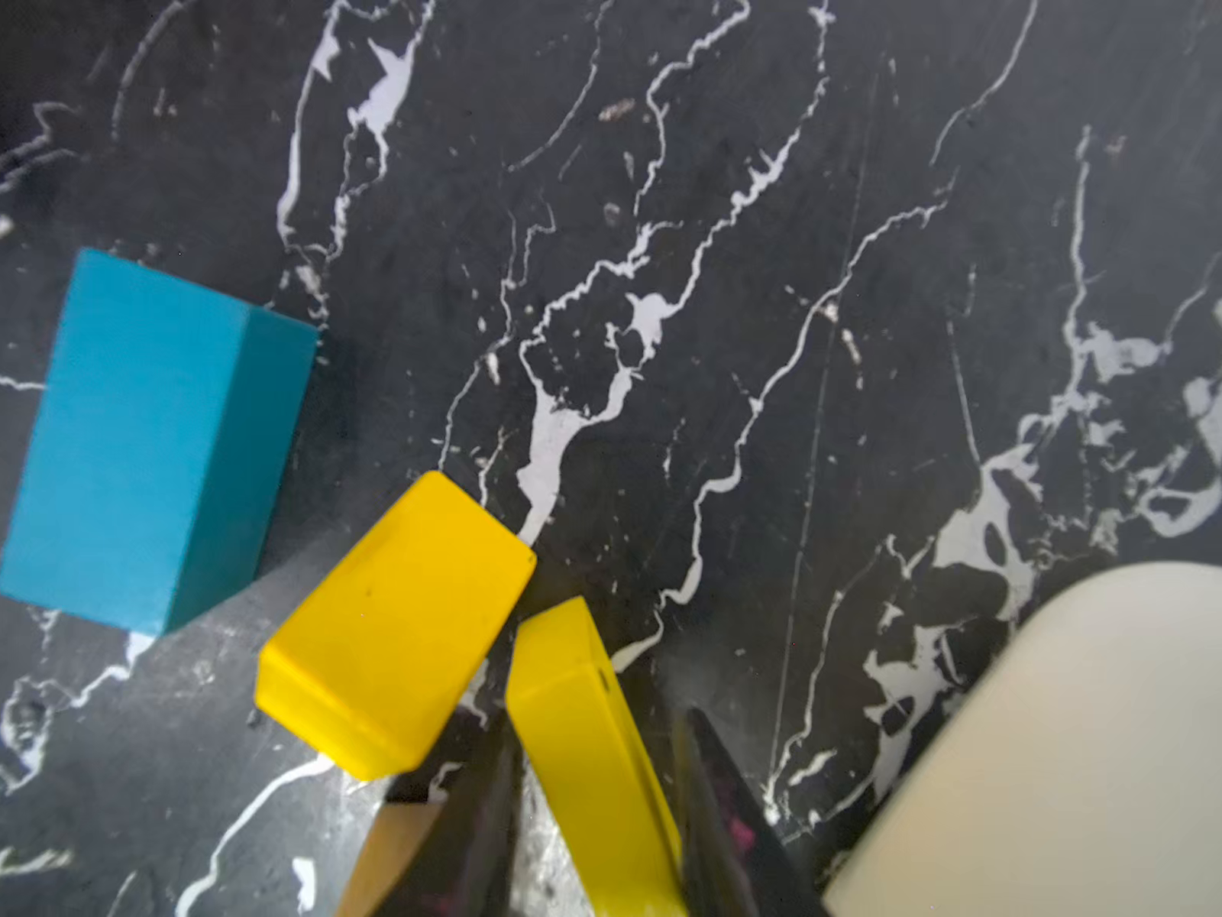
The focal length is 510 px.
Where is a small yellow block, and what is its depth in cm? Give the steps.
Location: (370, 660)
Opposite edges: (330, 573), (466, 686)
Size in the image = √((466 − 330)² + (686 − 573)²) = 177 px
Physical size ≈ 2.9 cm
Distance from the camera = focal length × physical size ÷ size in the image = 510 × 2.9 ÷ 177 = 8.4 cm
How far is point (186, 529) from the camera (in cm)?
7.8
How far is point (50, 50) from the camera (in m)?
0.093
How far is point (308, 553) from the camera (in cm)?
10.3
